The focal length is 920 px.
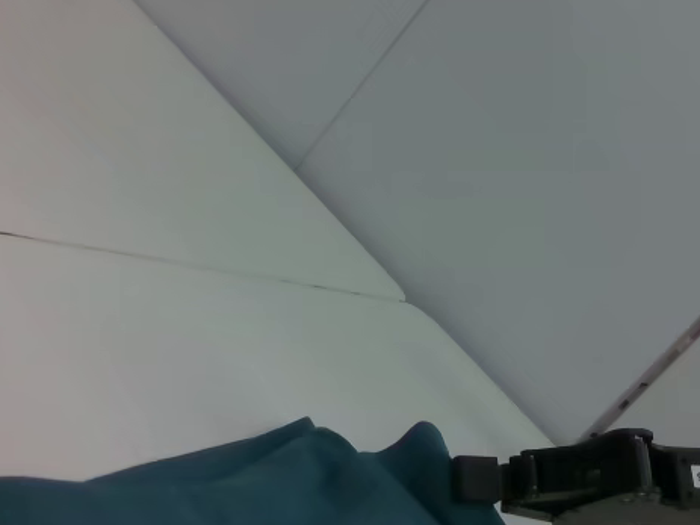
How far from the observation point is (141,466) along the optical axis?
35.4cm

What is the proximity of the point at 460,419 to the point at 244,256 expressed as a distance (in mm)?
191

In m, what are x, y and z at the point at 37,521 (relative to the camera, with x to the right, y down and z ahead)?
(-0.098, 0.081, 0.291)

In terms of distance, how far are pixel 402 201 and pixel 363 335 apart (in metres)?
0.237

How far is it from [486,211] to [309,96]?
0.226 m

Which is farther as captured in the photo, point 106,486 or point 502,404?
point 502,404

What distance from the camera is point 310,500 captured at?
400 mm

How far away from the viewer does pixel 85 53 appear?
0.751 meters

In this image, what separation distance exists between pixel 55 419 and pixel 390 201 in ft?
1.851

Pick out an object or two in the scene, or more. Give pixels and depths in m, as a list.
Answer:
- shirt (216, 524): 0.353 m

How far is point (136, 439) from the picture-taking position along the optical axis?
0.367 metres

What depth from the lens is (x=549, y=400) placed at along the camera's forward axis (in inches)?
31.06

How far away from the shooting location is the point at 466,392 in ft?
2.341

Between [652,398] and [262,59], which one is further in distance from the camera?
[262,59]

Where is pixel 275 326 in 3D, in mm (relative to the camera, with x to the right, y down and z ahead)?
(-45, 39, 562)

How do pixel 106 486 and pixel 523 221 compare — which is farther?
pixel 523 221

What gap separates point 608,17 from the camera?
0.787 meters

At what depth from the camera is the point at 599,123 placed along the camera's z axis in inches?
30.94
